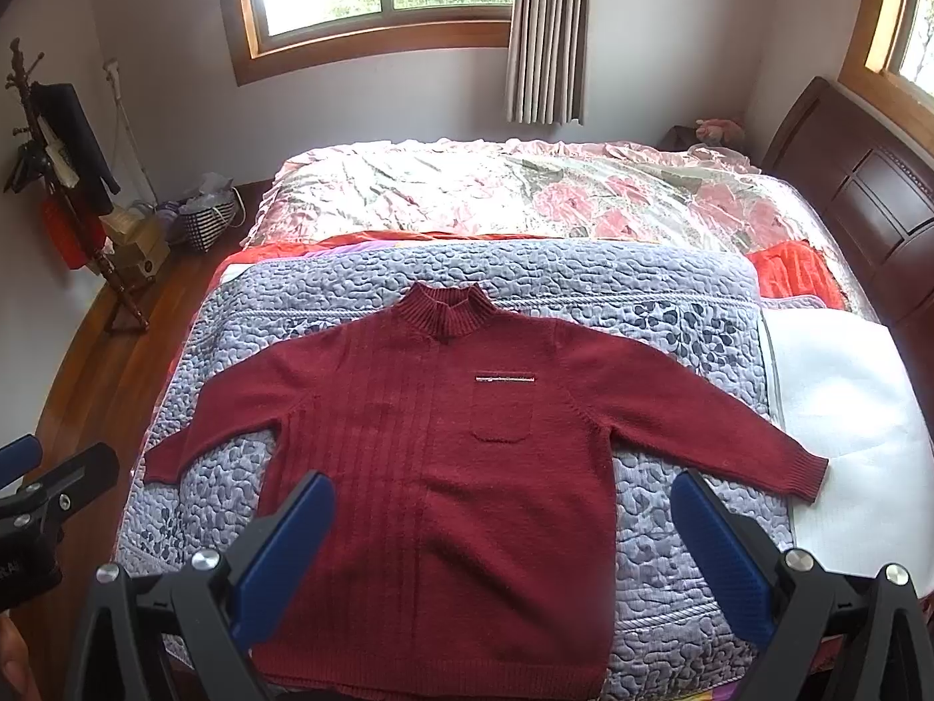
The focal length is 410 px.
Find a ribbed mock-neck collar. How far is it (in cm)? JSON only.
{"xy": [436, 312], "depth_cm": 65.3}
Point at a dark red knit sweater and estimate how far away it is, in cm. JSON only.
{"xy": [462, 426], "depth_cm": 56.0}
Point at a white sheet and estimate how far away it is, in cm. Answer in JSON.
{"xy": [839, 392], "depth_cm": 55.8}
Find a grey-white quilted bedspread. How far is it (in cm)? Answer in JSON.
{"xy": [687, 302], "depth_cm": 63.1}
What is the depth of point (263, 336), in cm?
64.6
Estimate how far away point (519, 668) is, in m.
0.39
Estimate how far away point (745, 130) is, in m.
1.59
